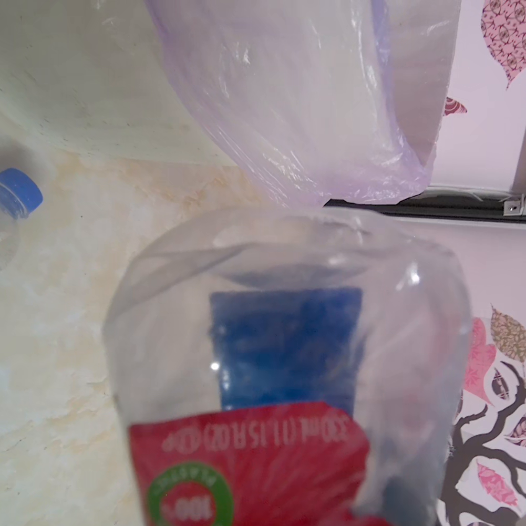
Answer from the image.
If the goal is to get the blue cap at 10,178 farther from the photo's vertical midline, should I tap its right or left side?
Right
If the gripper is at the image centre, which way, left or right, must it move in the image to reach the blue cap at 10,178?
Left
